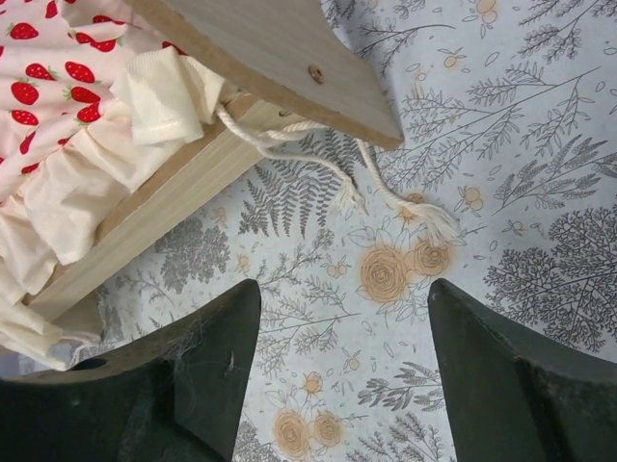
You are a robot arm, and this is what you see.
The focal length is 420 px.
The camera is separated from the headboard at 271,47 by 21.3 cm.
The segment joining the headboard at 271,47 and the point at 599,320 has a length of 23.7 cm.
The distance between the camera and the point at 490,340 comes out to 8.4 cm.
The distance from the camera to the point at 339,81 is 26.4 cm.
